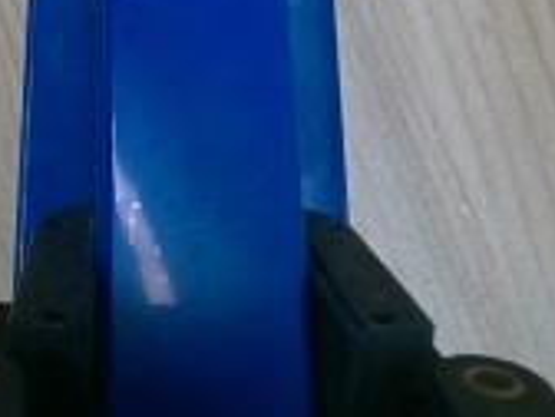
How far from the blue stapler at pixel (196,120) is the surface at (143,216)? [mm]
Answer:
Measured in 3D, the distance from the surface at (143,216) to the blue stapler at pixel (196,120) is 13 millimeters.
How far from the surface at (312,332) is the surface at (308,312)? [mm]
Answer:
Measured in 3D, the distance from the surface at (308,312) to the surface at (312,332) is 2 millimeters.
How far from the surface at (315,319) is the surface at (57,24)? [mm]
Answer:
Measured in 3D, the distance from the surface at (57,24) to the surface at (315,319) is 55 millimeters.
